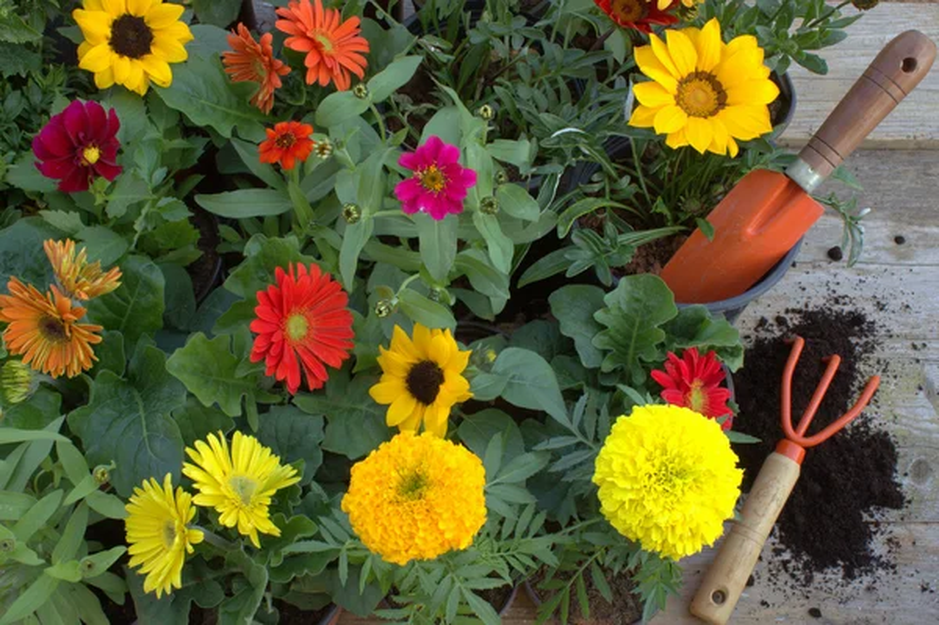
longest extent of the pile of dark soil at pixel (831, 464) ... 18.6cm
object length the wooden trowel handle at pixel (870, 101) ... 11.0cm
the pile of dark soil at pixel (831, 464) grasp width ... 10.0cm
